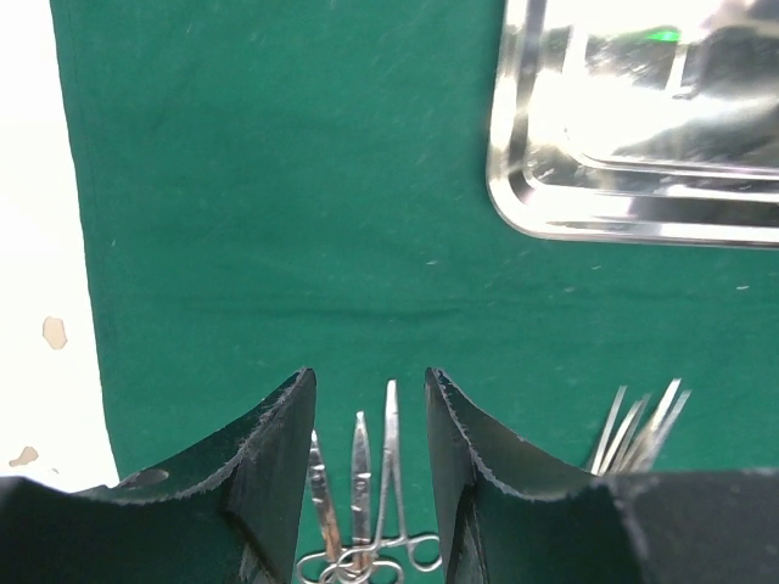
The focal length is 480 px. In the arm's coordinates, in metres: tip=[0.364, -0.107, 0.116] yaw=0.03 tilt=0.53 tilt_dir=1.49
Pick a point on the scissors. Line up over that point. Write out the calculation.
Scissors: pixel (356, 562)
Going straight down, the gripper lands at: (366, 283)
Gap right in the picture ≈ -0.009 m
Gap up in the picture ≈ -0.184 m
Picture right, in the arm's axes = (cos(yaw), sin(yaw)) = (cos(0.03), sin(0.03)) = (1.000, 0.030)
Picture up, in the arm's axes = (-sin(yaw), cos(yaw)) = (-0.030, 1.000)
Move = gap right × picture right + gap up × picture up = -0.009 × (1.000, 0.030) + (-0.184) × (-0.030, 1.000) = (-0.003, -0.184) m
Goal = tip + move = (0.364, -0.107) + (-0.003, -0.184) = (0.361, -0.291) m
Distance to move = √((-0.003)² + (-0.184)²) = 0.184 m
Lined up before moving (within 0.02 m)? 0.184 ≥ 0.02, so no
